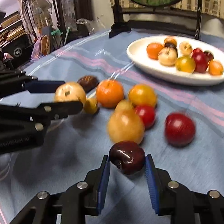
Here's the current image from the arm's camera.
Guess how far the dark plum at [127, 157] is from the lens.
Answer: 11.0 centimeters from the camera.
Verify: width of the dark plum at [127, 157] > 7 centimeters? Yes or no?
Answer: No
